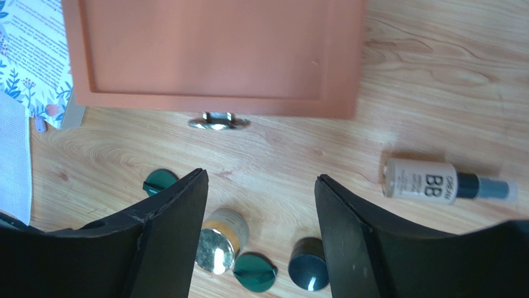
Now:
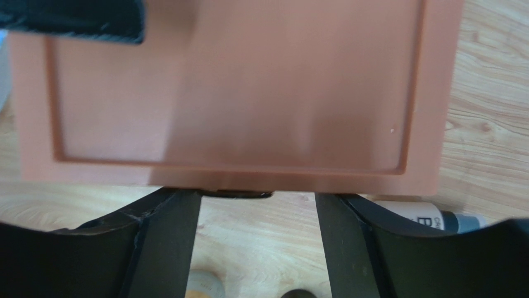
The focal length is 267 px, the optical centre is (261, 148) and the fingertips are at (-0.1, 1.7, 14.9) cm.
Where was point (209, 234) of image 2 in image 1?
[236, 180]
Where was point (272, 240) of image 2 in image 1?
[288, 189]
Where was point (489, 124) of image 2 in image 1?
out of view
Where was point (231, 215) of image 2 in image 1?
[254, 164]
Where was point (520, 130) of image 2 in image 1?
out of view
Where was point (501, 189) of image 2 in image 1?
out of view
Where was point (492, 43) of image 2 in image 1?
out of view
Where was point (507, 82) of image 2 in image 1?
out of view
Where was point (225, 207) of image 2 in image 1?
[248, 157]
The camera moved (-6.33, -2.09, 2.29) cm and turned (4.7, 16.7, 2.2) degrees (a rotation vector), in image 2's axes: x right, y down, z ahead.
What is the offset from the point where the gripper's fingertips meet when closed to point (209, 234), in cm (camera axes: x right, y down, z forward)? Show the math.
In image 1: (236, 180)
Lens distortion: small
Without the rotation = (236, 180) rotated by (-4.7, -16.7, -2.2) degrees = (154, 208)
Shift in x = 154 − 209 = -55 px
Pixels from centre = 154 − 261 = -107 px
Depth = (focal length × move right − pixels from centre × move ahead) / shift = (267 × (-6.33) − (-107) × 2.29) / (-55) = (-1690.11 − (-245.03)) / (-55) = -1445.08 / (-55) = 26.3 cm
Right of the camera = (x − centre x) × depth / focal length = (209 − 261) × 26.3 / 267 = -5.1 cm
Down from the camera = (y − centre y) × depth / focal length = (234 − 148) × 26.3 / 267 = 8.5 cm
From the fingertips = (right, down, depth) − fingertips = (-5.1, 8.5, 26.3) − (-0.1, 1.7, 14.9) = (-5.0, 6.8, 11.4) cm
Between the fingers? no
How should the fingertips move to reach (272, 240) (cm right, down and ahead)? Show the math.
In image 1: (288, 189)
Lens distortion: small
Without the rotation = (288, 189) rotated by (-4.7, -16.7, -2.2) degrees = (211, 213)
Shift in x = 211 − 272 = -61 px
Pixels from centre = 211 − 261 = -50 px
Depth = (focal length × move right − pixels from centre × move ahead) / shift = (267 × (-6.33) − (-50) × 2.29) / (-61) = (-1690.11 − (-114.5)) / (-61) = -1575.61 / (-61) = 25.8 cm
Right of the camera = (x − centre x) × depth / focal length = (272 − 261) × 25.8 / 267 = 1.1 cm
Down from the camera = (y − centre y) × depth / focal length = (240 − 148) × 25.8 / 267 = 8.9 cm
From the fingertips = (right, down, depth) − fingertips = (1.1, 8.9, 25.8) − (-0.1, 1.7, 14.9) = (1.2, 7.2, 10.9) cm
Between the fingers? no
